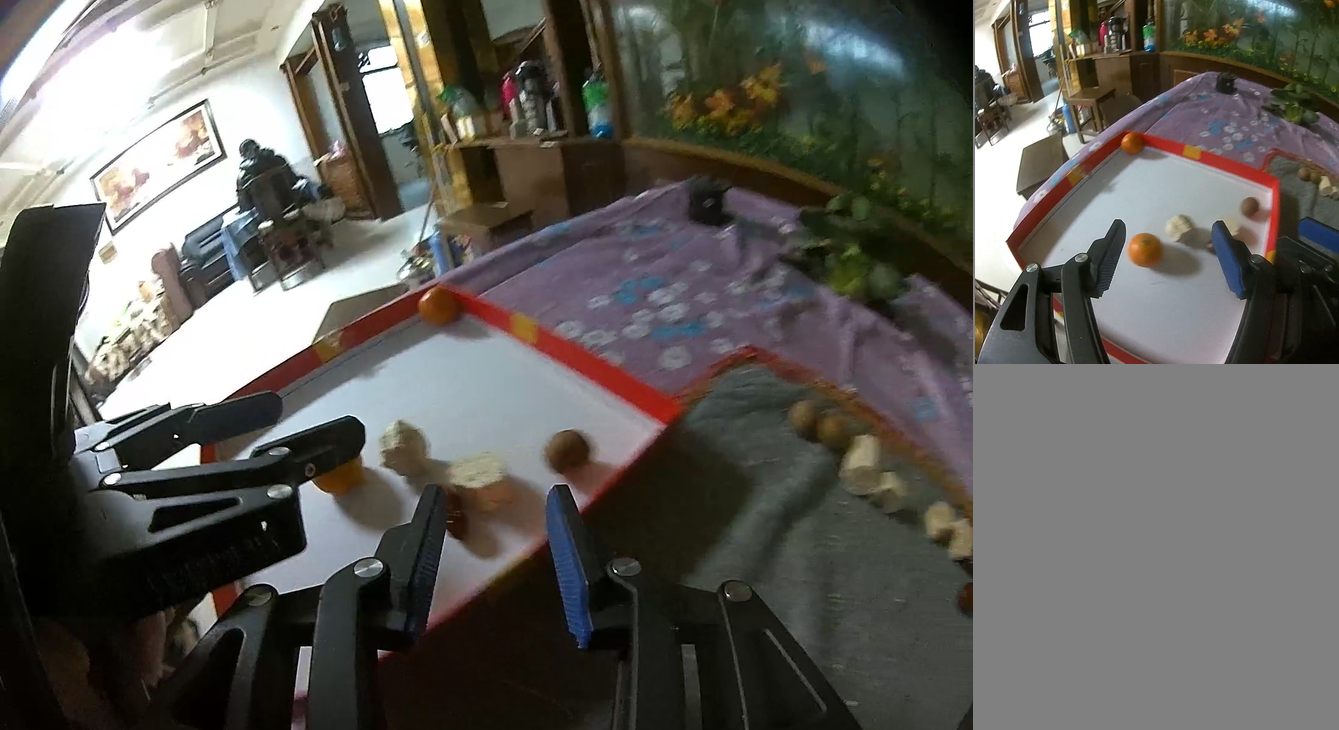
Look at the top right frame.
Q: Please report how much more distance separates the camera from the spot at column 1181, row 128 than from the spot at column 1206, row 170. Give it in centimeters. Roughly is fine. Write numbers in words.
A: nine centimetres
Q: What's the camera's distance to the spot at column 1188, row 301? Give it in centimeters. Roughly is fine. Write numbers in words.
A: fourteen centimetres
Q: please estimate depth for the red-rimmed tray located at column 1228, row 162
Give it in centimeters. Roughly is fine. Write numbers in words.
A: twenty-four centimetres
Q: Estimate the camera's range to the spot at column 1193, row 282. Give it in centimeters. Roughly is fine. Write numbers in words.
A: fifteen centimetres
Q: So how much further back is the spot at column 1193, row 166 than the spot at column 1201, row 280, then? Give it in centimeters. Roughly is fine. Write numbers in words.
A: twelve centimetres
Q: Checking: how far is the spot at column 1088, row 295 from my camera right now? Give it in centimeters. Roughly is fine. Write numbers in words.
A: six centimetres
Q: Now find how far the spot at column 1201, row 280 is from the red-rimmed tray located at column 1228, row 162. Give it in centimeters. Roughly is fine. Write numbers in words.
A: sixteen centimetres
